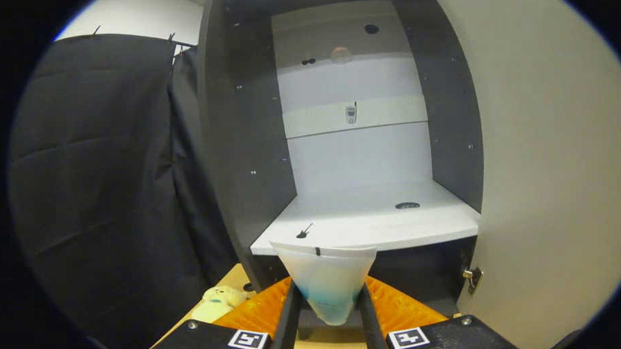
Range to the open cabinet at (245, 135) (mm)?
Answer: ~357mm
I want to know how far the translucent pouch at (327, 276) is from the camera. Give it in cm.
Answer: ~10.5cm
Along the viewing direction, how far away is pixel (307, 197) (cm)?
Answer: ~53.5cm
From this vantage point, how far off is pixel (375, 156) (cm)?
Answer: ~51.5cm
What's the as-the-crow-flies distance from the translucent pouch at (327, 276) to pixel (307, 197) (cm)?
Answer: ~43.0cm
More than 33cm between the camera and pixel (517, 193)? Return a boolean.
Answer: False
